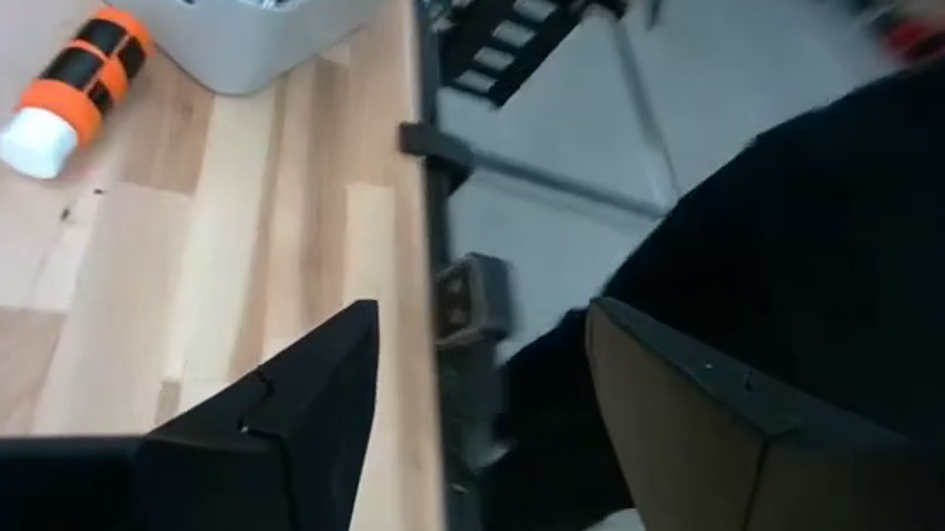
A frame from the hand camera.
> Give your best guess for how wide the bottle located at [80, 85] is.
Around 0.034m, I'd say.
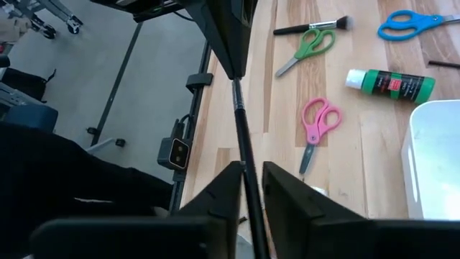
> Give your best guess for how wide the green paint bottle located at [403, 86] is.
Around 0.030m, I'd say.
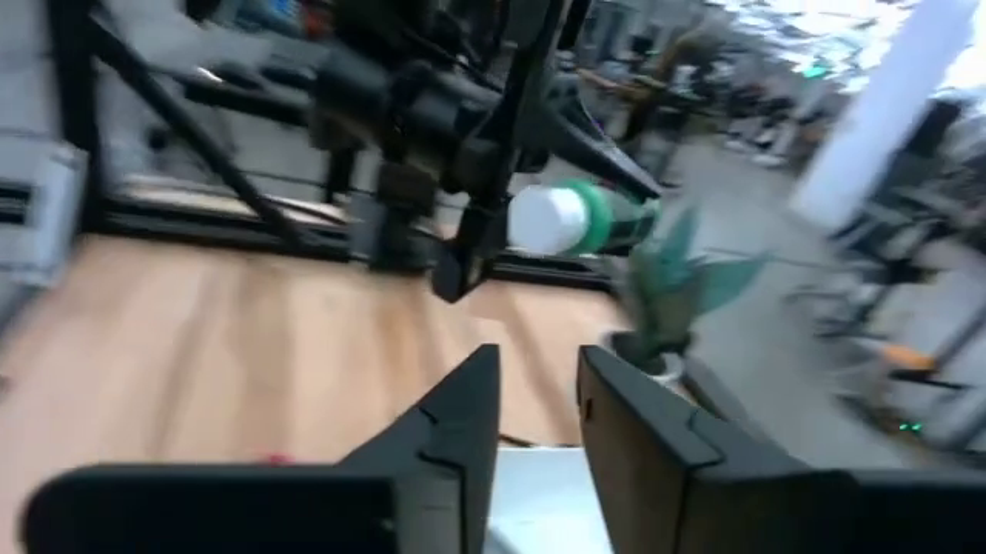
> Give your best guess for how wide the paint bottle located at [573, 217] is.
Around 0.036m, I'd say.
